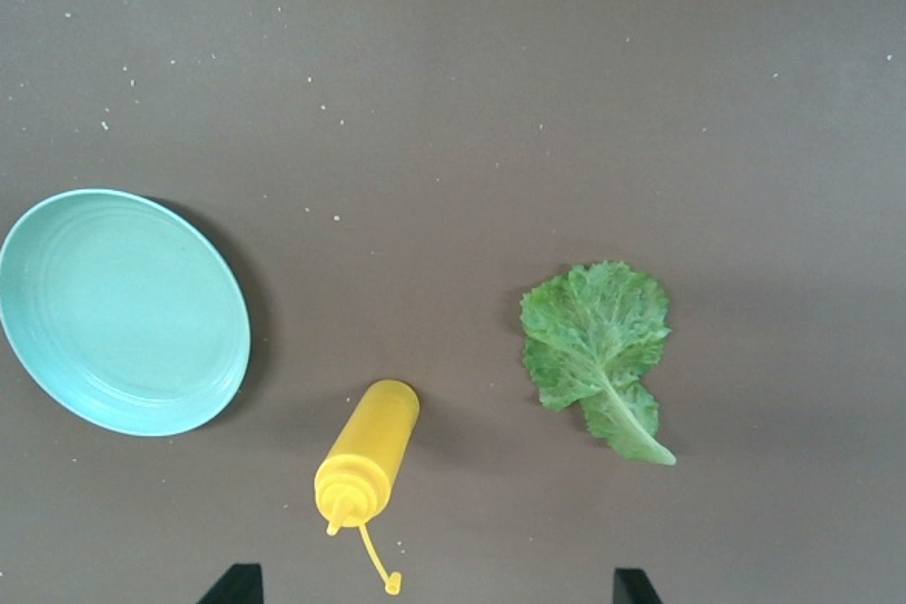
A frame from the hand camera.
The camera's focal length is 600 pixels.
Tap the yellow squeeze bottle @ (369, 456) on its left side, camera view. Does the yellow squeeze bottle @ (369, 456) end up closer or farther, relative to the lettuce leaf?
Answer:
Closer.
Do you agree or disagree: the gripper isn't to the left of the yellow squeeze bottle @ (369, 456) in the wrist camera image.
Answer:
Agree.
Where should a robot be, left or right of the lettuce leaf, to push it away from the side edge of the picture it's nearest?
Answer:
Right.
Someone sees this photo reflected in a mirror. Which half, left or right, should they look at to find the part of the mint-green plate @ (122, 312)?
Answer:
Right.
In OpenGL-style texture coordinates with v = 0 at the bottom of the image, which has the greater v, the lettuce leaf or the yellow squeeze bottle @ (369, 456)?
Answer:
The lettuce leaf.
